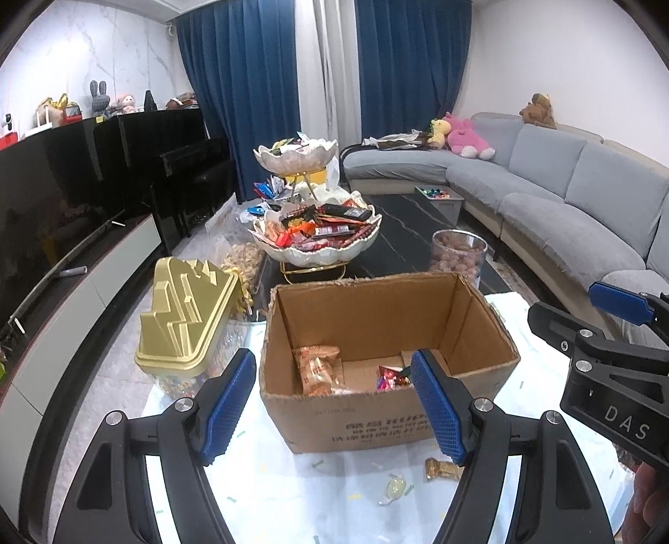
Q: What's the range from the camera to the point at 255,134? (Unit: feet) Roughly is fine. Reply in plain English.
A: The point at 255,134 has a depth from the camera of 7 feet.
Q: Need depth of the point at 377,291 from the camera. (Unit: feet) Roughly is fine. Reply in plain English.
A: From the look of it, the point at 377,291 is 1 foot from the camera.
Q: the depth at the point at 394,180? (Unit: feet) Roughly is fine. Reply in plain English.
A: The scene depth at the point at 394,180 is 6 feet.
